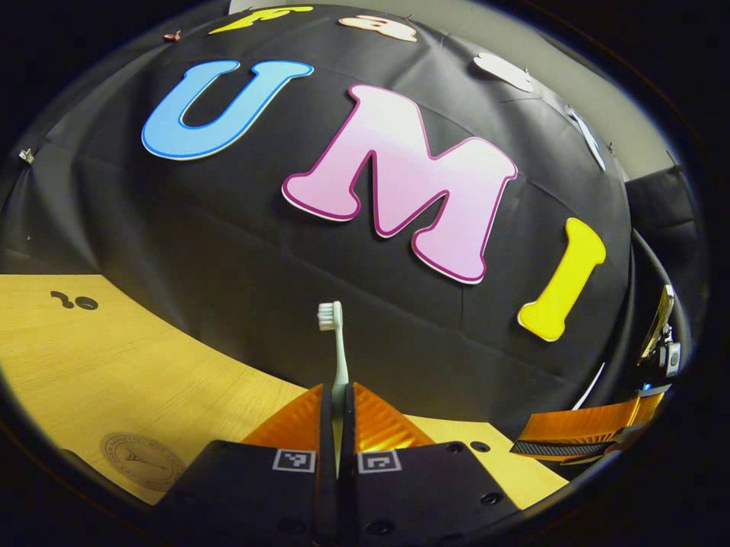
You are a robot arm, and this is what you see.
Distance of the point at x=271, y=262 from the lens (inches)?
14.0 in.
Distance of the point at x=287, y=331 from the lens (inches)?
15.2 in.
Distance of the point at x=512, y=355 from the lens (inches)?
17.0 in.
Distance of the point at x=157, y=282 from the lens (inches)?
14.2 in.
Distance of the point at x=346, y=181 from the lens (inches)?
13.3 in.
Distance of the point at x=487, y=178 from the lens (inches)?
14.6 in.
